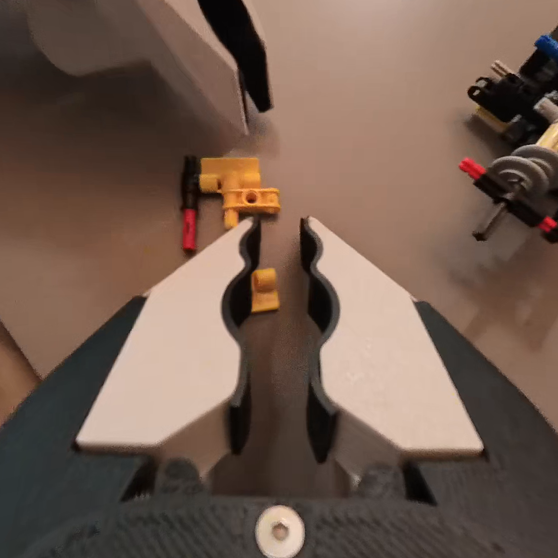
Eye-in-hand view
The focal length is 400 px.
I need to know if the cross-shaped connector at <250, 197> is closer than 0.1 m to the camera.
nope
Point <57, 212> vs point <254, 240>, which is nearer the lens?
point <254, 240>
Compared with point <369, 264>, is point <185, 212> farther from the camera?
yep
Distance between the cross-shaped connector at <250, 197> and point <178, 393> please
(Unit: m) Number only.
0.105
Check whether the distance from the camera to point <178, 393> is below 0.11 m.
yep
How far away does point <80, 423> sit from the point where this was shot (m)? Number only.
0.069
